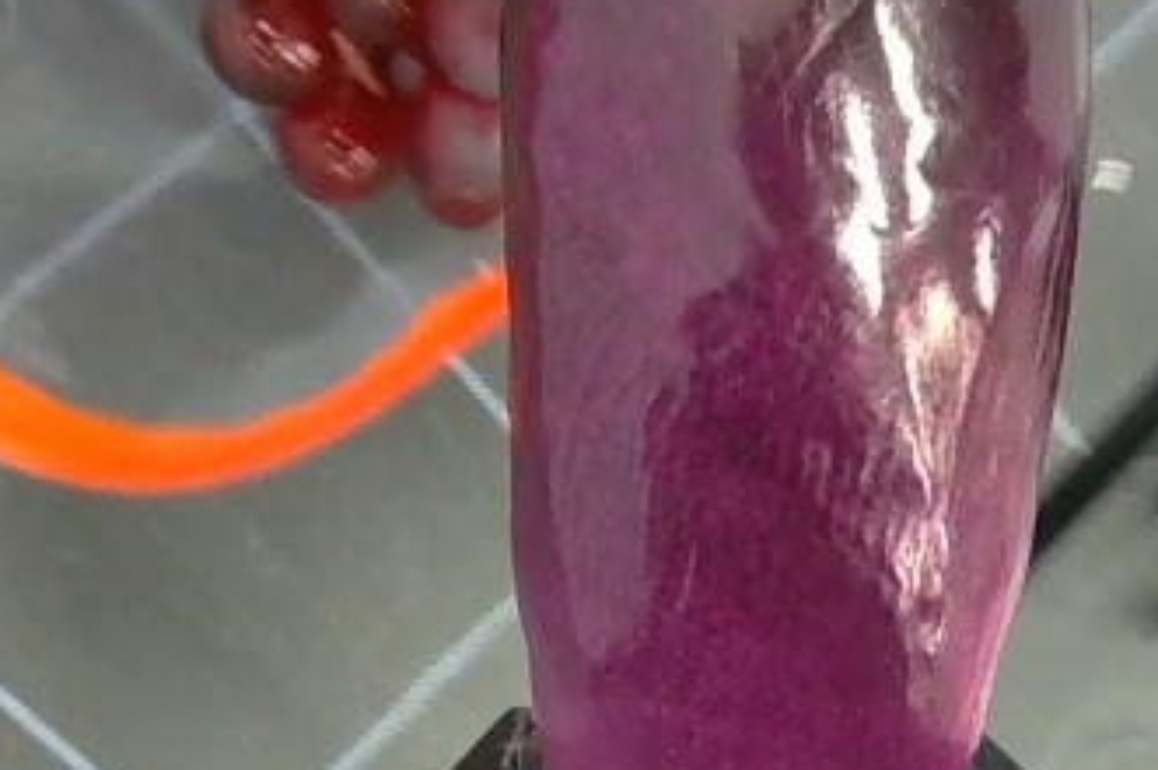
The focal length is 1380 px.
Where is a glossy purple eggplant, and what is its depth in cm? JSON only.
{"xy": [774, 390], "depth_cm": 9.0}
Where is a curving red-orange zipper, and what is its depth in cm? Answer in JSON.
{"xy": [8, 390], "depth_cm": 25.1}
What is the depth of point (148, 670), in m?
0.269
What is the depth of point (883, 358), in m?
0.090
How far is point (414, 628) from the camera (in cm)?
28.7
